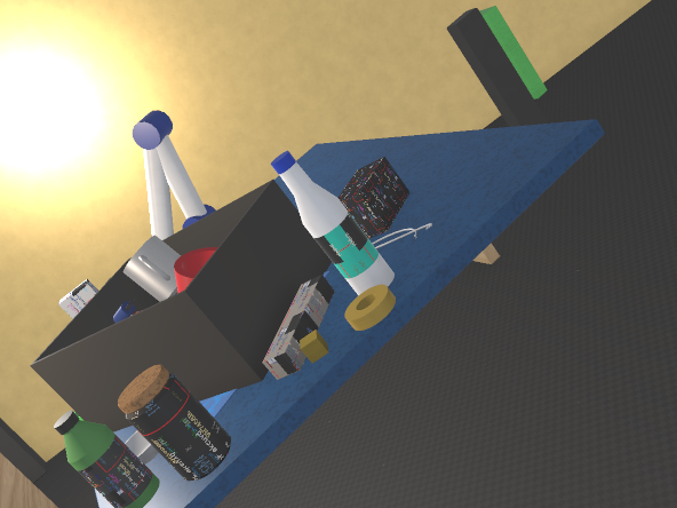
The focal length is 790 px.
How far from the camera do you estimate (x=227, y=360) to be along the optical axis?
110.6 cm

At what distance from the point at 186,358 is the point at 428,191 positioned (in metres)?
0.478

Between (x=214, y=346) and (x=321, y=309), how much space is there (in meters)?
0.167

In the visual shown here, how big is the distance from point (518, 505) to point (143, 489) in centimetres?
88.2

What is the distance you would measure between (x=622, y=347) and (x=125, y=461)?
3.996ft

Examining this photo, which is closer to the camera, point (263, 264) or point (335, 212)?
point (335, 212)

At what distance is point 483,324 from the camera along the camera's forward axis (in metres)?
2.260

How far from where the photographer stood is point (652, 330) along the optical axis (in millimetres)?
1789

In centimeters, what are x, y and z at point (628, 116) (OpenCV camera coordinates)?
(102.1, -48.5, 277.8)

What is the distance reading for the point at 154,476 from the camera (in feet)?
3.432

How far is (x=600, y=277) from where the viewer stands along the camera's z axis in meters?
2.083

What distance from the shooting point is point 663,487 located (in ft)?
4.678

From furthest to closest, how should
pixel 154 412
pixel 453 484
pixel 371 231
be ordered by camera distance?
pixel 453 484
pixel 371 231
pixel 154 412

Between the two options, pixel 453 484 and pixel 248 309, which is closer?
pixel 248 309

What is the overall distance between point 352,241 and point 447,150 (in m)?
0.421

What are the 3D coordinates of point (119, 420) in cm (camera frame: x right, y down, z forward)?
(-35.8, 27.2, 128.7)

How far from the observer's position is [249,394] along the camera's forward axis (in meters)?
1.096

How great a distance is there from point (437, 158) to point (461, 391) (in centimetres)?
84.6

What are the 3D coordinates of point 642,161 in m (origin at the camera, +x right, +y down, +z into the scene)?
(0.942, -0.286, 2.449)

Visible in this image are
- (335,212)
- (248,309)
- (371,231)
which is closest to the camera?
(335,212)

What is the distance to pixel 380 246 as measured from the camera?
1.236 meters

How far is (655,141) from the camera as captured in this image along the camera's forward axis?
2.502 meters
